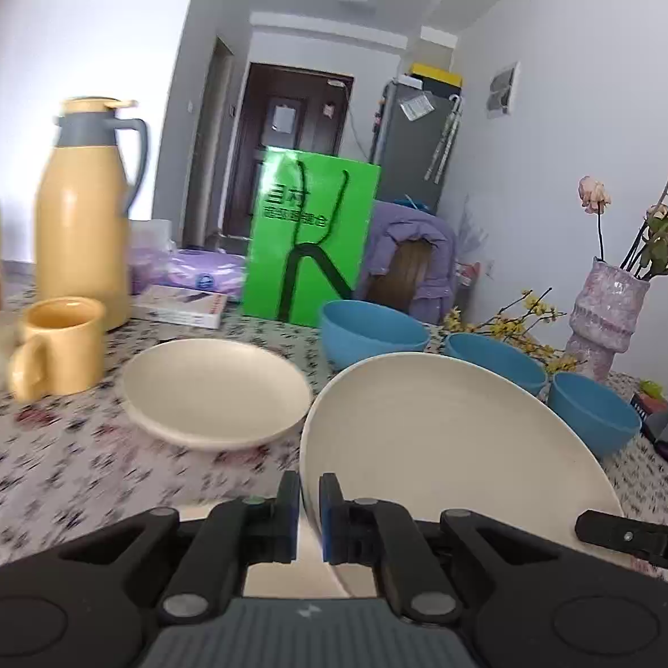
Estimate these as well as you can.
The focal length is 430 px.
> Can you estimate how wide the green bag actually is in cm? Roughly is fine. Format: JSON
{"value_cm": 18}
> Which of the grey fridge and the purple vase is at the front, depth-wise? Format: JSON
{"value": "purple vase"}
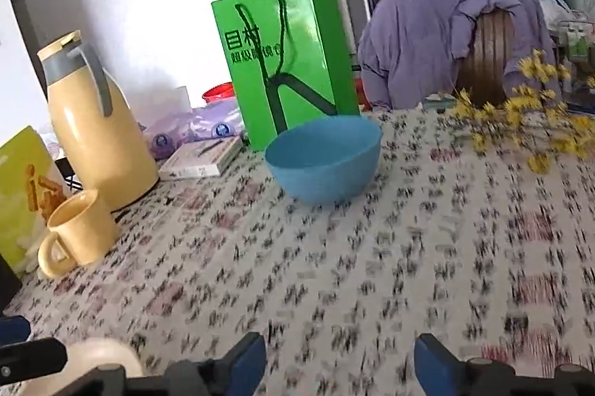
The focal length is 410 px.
> Can you estimate how wide the blue dish at x=328, y=171 actually is in cm? Roughly is fine. Format: JSON
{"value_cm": 13}
> Which of the cloth at x=421, y=28 and the green bag is at the front, depth-wise? Format: JSON
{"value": "green bag"}
